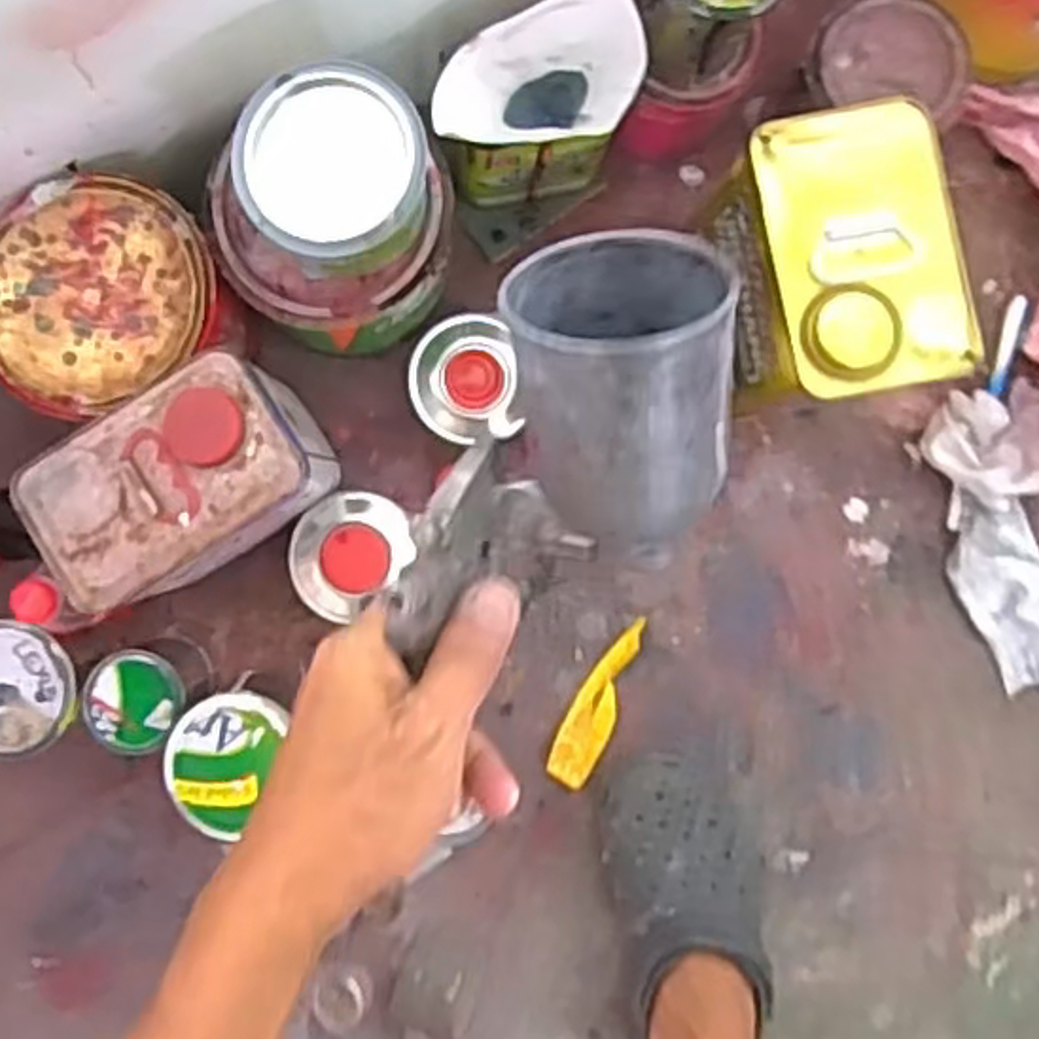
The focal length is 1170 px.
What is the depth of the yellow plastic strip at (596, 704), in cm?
91.7
